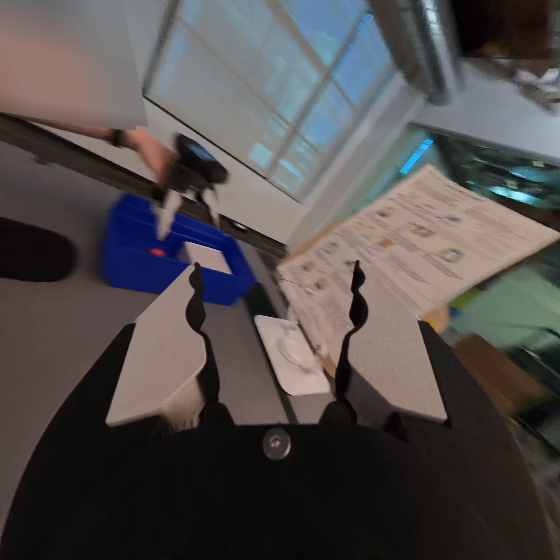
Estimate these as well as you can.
Along the camera's viewing axis, the blue bin seen at (169, 272) is 0.45 meters out.
Along the camera's viewing axis, the white box seen at (207, 257) is 0.61 meters out.
Along the camera's viewing axis, the board seen at (418, 245) is 0.46 meters out.
Along the camera's viewing axis, the grey table seen at (60, 318) is 0.34 meters out.
Along the camera's viewing axis, pixel (90, 269) is 0.43 meters out.
Along the camera's viewing axis, pixel (233, 80) is 2.44 meters out.
Along the camera's viewing axis, pixel (269, 34) is 2.32 meters out.
